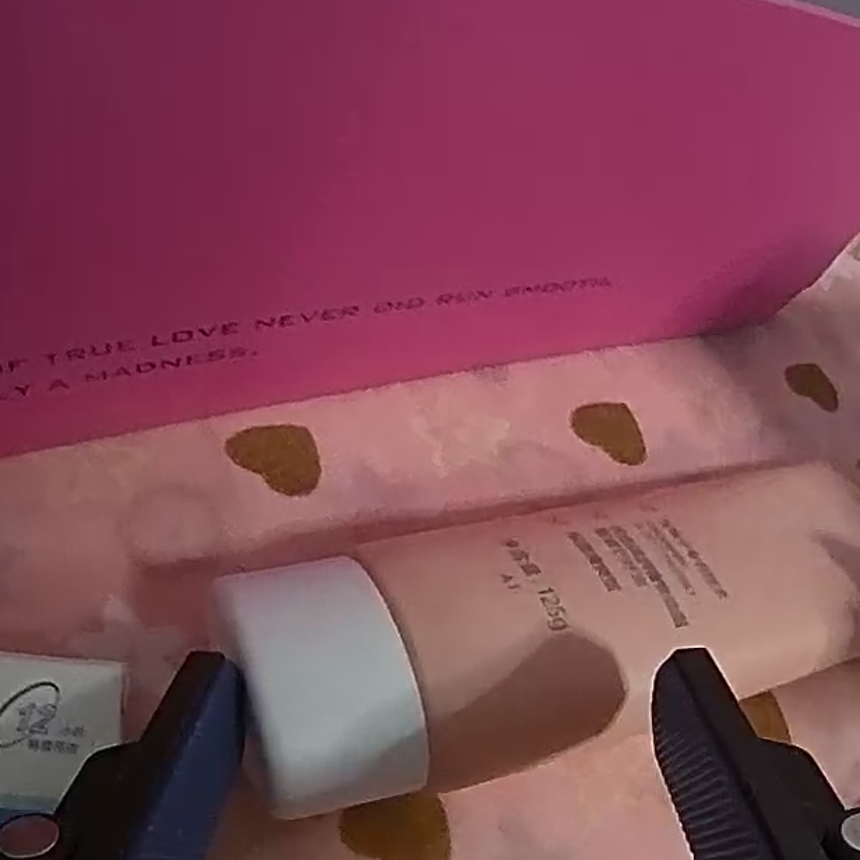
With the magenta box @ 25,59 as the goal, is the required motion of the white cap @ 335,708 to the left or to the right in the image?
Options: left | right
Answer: left
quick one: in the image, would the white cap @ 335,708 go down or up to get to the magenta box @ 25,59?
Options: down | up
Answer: up
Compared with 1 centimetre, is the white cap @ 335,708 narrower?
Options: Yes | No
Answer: No
